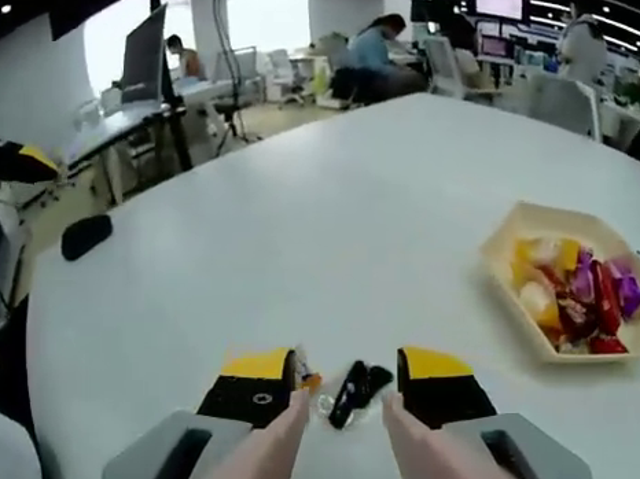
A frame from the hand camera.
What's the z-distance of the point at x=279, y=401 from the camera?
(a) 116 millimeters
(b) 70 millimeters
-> (b) 70 millimeters
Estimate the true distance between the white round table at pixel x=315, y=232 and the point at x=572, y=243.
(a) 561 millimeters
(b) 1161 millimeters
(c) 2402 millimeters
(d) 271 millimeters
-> (d) 271 millimeters
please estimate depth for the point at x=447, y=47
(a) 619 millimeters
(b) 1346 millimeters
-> (b) 1346 millimeters
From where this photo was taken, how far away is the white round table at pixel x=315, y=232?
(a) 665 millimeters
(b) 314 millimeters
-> (b) 314 millimeters
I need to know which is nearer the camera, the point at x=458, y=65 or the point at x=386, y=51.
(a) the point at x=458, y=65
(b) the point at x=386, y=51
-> (a) the point at x=458, y=65
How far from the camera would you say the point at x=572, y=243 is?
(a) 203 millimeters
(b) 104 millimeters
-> (a) 203 millimeters
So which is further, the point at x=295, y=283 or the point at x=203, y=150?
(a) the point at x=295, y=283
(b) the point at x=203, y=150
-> (b) the point at x=203, y=150
